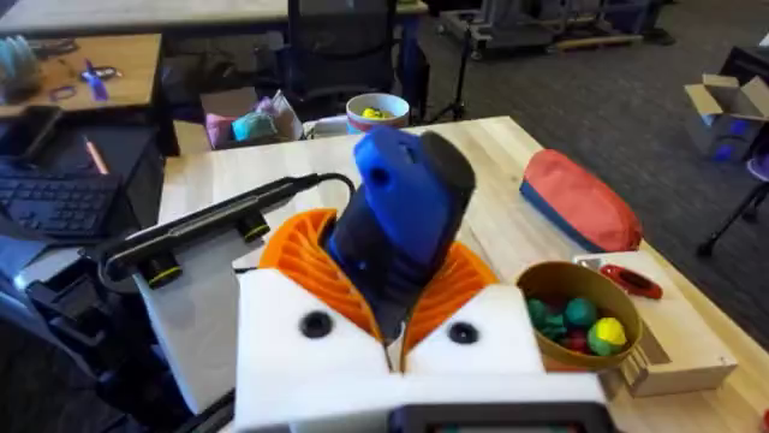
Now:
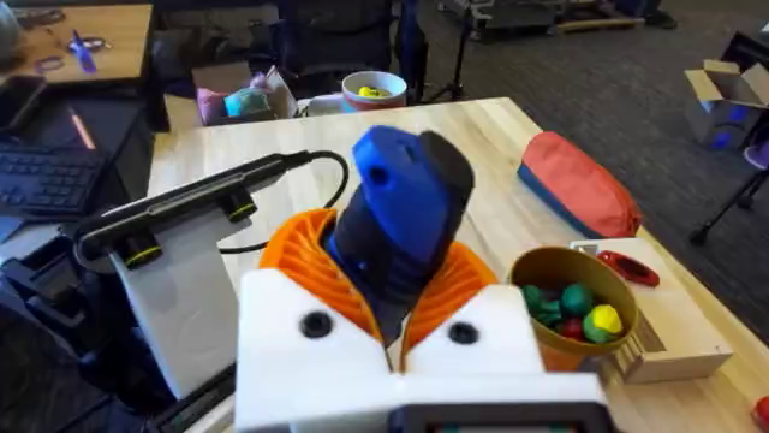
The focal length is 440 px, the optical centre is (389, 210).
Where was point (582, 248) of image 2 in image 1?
[585, 262]
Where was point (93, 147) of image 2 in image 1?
[106, 172]
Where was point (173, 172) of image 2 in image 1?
[184, 195]
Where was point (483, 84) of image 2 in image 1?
[484, 103]
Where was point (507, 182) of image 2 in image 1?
[510, 199]
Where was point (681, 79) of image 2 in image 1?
[681, 94]
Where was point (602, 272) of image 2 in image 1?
[605, 286]
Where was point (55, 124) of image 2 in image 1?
[69, 151]
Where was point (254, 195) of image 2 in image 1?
[266, 216]
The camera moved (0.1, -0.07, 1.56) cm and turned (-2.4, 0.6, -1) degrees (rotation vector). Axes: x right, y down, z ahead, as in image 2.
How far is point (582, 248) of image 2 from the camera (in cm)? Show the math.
Match in image 1: (585, 262)
Lens distortion: small
With the camera's turn undone = (585, 262) rotated by (2.4, -0.6, 1) degrees = (578, 247)
Parallax in x = 578 - 582 = -4 px, too small to triangulate
Depth ~ 61.6 cm
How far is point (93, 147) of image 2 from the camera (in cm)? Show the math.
Match in image 1: (106, 172)
Lens distortion: small
With the camera's turn undone = (106, 172) rotated by (2.4, -0.6, 1) degrees = (99, 148)
Parallax in x = 99 - 93 = 6 px, too small to triangulate
Depth ~ 76.0 cm
